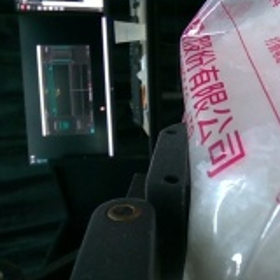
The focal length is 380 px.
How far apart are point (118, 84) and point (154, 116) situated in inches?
22.98

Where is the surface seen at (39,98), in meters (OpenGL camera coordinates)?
(-0.442, 0.184, -1.850)

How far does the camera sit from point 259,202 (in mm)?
67

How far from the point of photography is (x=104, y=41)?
1.784m

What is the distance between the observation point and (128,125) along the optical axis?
1850mm

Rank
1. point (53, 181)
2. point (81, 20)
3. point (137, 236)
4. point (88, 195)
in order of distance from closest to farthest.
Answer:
point (137, 236) → point (81, 20) → point (88, 195) → point (53, 181)

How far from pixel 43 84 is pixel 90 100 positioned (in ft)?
0.713

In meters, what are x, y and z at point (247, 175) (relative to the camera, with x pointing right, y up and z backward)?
(0.021, -0.007, -0.071)

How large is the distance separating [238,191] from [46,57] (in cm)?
183.7

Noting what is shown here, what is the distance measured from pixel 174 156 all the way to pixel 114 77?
1.735 meters

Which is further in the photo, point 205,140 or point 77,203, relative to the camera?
point 77,203

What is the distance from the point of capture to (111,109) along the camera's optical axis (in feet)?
6.000

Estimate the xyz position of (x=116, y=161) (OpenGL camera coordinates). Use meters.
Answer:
(-0.109, -0.111, -1.956)

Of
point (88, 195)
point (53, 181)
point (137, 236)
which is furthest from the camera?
point (53, 181)

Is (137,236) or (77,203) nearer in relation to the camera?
(137,236)

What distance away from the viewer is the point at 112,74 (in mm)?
1800

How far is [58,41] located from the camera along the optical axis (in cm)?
180.2

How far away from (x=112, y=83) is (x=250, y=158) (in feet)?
5.773

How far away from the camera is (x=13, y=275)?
6.4 centimetres

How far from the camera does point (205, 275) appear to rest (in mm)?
72

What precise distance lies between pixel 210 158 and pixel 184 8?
2083 mm

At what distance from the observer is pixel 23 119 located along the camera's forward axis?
7.514 ft

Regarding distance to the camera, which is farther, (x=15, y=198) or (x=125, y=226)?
(x=15, y=198)
